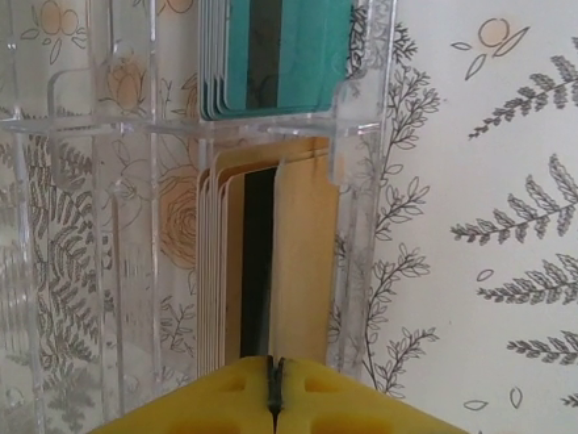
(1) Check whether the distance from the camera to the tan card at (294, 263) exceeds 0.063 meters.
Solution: yes
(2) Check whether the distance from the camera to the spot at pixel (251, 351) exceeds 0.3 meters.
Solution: no
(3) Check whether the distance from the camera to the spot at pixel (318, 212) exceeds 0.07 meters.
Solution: yes
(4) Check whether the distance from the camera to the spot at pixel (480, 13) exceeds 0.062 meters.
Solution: yes
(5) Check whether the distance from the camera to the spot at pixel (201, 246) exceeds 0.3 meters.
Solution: no
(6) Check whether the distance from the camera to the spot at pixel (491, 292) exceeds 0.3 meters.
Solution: no
